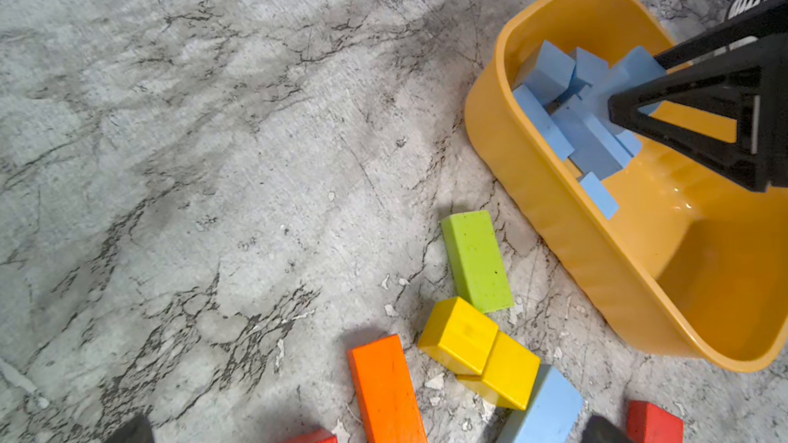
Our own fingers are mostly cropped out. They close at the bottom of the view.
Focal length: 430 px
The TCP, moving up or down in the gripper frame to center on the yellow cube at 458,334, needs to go 8 centimetres down.
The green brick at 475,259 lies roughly 18 centimetres from the fingertips.
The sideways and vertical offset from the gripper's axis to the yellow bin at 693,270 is 25 centimetres right and 11 centimetres down.
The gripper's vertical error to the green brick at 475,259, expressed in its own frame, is 6 centimetres down.
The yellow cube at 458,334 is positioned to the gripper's right.
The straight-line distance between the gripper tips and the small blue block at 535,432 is 19 centimetres.
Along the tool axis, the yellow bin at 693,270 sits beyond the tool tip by 20 centimetres.
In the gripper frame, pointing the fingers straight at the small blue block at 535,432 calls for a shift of 10 centimetres right and 13 centimetres down.
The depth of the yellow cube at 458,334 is 23 centimetres.
